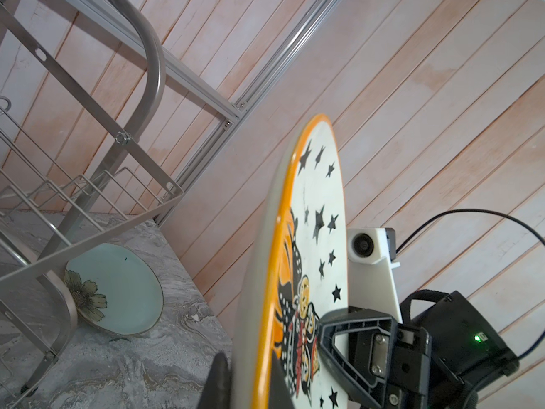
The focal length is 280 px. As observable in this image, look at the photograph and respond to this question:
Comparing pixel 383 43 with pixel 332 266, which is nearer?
pixel 332 266

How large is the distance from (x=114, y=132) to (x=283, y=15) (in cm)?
54.8

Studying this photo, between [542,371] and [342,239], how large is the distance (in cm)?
58.3

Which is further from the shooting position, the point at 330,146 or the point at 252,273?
the point at 330,146

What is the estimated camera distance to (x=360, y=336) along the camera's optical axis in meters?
0.225

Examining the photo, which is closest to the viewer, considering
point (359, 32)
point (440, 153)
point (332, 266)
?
point (332, 266)

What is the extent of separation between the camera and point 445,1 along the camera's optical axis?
623 millimetres

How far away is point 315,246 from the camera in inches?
7.29

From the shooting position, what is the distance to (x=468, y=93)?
605 millimetres

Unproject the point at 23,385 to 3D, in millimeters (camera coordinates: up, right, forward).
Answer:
(-208, -308, 316)

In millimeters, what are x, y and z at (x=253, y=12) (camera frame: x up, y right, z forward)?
(370, -42, 576)

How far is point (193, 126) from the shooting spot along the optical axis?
0.686 m

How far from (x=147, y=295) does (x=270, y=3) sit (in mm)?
625

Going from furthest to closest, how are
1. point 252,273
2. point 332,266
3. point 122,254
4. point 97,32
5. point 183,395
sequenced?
point 122,254 > point 183,395 > point 97,32 > point 332,266 > point 252,273

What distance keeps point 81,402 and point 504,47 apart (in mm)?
918

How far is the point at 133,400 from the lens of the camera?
1.323 feet

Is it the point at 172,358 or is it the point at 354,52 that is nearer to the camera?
the point at 172,358

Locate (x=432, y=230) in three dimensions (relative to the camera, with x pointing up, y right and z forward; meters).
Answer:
(-0.051, 0.329, 0.614)

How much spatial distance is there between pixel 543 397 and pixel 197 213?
0.791 m

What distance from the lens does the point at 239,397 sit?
6.3 cm

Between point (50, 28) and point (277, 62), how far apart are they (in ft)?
1.539

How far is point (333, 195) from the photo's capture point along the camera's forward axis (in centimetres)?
21.3

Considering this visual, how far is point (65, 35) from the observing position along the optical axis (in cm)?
37.6
